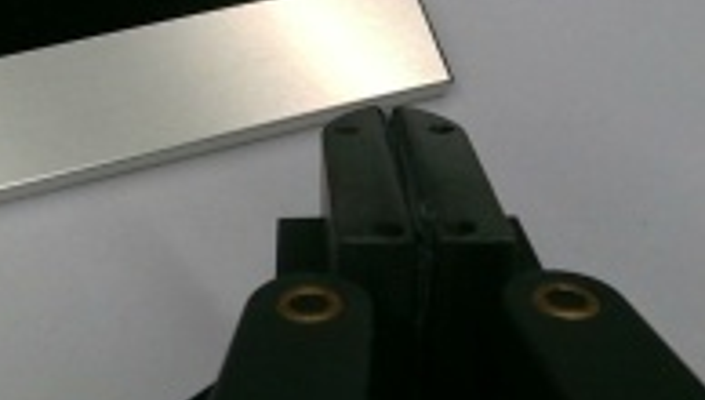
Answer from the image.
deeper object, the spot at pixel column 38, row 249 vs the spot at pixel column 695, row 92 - The spot at pixel column 695, row 92.
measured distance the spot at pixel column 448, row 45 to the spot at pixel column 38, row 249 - 9.6 cm.
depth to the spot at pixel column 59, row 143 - 15.7 cm.
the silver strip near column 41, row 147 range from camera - 15.7 cm.
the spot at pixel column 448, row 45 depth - 17.5 cm.
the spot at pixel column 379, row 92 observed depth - 16.8 cm.
